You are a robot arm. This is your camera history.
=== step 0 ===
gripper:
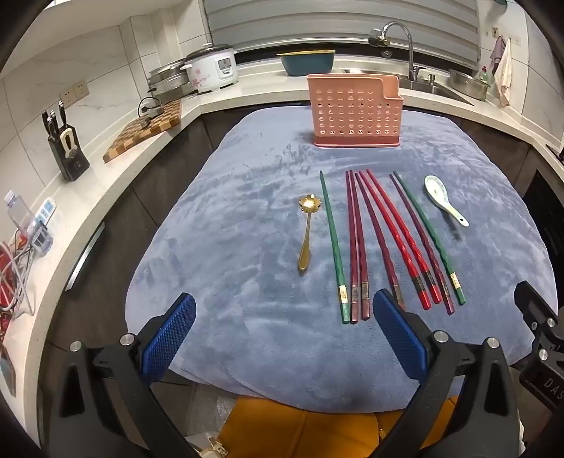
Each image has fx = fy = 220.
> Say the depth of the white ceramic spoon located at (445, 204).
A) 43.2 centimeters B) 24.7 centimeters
B
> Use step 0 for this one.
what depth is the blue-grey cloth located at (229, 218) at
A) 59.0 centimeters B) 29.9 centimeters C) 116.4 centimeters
B
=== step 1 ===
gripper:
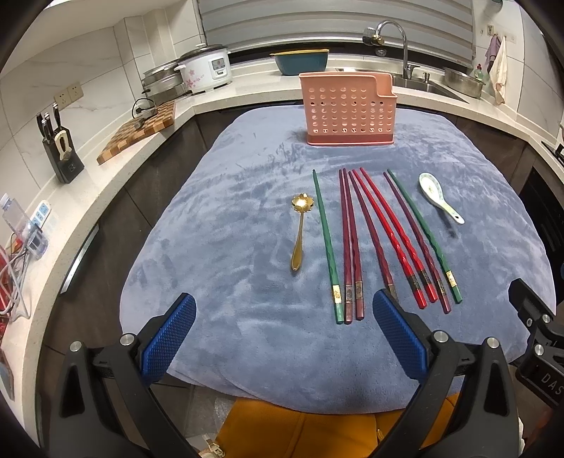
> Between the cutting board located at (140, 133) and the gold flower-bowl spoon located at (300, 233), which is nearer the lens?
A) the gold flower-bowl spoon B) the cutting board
A
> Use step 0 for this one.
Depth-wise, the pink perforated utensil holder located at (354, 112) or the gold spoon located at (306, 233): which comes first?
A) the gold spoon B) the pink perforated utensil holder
A
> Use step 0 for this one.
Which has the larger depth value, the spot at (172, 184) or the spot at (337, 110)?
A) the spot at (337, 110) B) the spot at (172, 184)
B
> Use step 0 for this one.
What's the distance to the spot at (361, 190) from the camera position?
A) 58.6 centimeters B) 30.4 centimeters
B
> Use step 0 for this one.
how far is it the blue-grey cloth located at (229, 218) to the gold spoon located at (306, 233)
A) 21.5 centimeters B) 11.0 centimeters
B
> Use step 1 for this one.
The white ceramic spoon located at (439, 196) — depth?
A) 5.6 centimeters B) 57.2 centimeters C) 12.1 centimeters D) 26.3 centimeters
D
